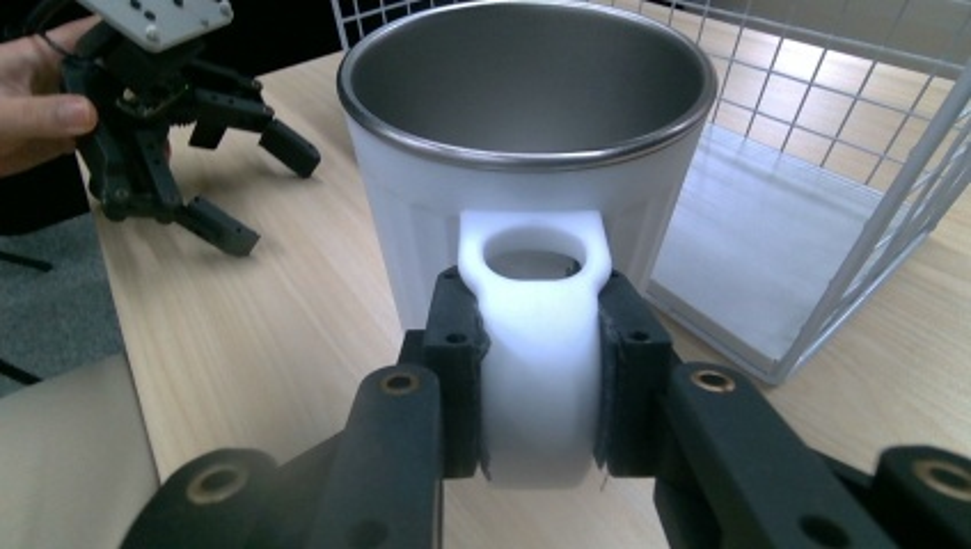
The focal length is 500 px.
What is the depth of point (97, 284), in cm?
127.1
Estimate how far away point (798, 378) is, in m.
0.215
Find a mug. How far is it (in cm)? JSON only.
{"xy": [527, 106], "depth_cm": 18.8}
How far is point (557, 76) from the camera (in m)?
0.181
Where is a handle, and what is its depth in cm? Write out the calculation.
Location: (537, 303)
Edges: (534, 213), (534, 486)
Apparent size = 486 - 213 = 273 px
Physical size ≈ 5.0 cm
Distance = focal length × physical size / apparent size = 500 × 5.0 / 273 = 9.2 cm
